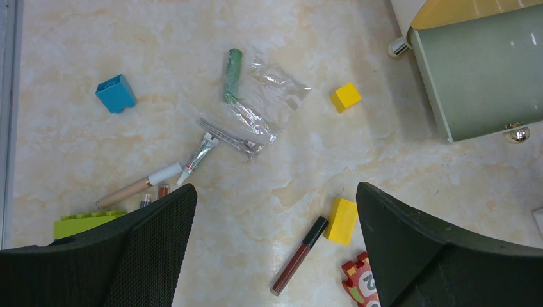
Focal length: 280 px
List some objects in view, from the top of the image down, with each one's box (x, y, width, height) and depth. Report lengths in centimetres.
1. open drawer box: [406, 4, 137, 139]; 37.8 cm
2. clear plastic bag: [200, 48, 111, 111]; 35.0 cm
3. green cylinder: [223, 49, 20, 55]; 34.4 cm
4. blue toy block: [95, 74, 41, 39]; 32.1 cm
5. yellow block: [330, 83, 32, 30]; 33.7 cm
6. metal tweezers: [199, 118, 64, 41]; 34.5 cm
7. small silver tube: [177, 132, 42, 53]; 33.7 cm
8. concealer tube: [96, 177, 56, 33]; 31.8 cm
9. yellow block: [324, 198, 34, 48]; 31.6 cm
10. dark red lip gloss: [270, 216, 58, 80]; 32.5 cm
11. red puzzle piece: [342, 252, 38, 55]; 31.1 cm

